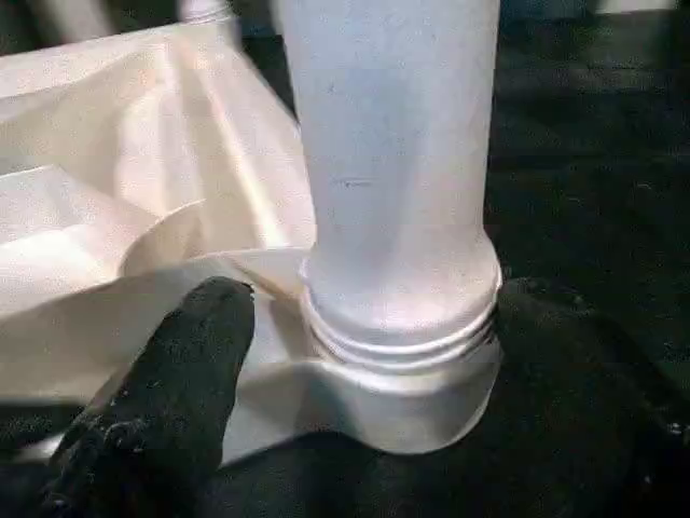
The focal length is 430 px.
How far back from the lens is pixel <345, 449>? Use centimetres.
12.0 centimetres
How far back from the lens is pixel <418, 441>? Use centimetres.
11.2 centimetres
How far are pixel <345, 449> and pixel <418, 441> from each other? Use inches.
0.8 inches
